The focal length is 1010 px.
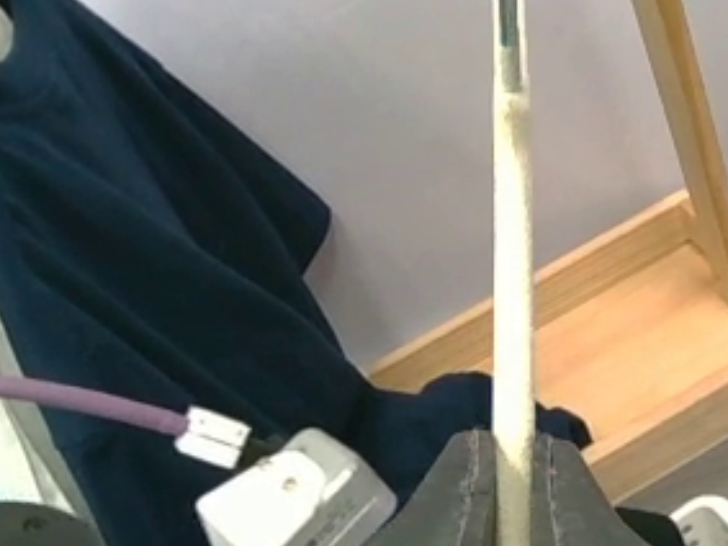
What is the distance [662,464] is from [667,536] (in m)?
0.146

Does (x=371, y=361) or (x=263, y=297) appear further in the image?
(x=371, y=361)

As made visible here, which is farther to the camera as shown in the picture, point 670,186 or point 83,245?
point 670,186

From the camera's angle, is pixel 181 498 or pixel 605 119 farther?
pixel 605 119

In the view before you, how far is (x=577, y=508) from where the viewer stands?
0.350 ft

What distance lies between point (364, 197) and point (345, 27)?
0.153 meters

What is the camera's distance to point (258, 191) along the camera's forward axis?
0.826 m

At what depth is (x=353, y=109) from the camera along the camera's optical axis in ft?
2.810

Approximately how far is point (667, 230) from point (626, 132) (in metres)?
0.098

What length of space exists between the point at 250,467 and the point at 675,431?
1.506ft

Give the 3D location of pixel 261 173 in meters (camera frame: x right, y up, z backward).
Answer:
(-0.078, 0.078, -0.832)

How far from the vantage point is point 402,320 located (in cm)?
97.8

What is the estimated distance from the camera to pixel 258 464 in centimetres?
33.0

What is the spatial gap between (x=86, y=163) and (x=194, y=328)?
10.3 centimetres

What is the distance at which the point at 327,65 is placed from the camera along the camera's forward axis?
2.739 ft

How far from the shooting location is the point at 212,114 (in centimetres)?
80.2

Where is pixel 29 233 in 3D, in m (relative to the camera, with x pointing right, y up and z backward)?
(-0.145, 0.017, -0.475)

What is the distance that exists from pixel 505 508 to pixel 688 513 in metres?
0.519

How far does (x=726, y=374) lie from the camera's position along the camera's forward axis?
0.705 meters

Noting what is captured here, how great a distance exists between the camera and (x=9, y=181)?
48.8cm

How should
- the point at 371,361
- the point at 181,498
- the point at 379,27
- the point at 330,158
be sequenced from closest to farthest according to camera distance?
the point at 181,498 < the point at 379,27 < the point at 330,158 < the point at 371,361

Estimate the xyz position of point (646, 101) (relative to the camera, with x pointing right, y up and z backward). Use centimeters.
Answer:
(24.5, 14.8, -85.7)

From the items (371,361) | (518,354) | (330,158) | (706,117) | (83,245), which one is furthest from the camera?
(371,361)
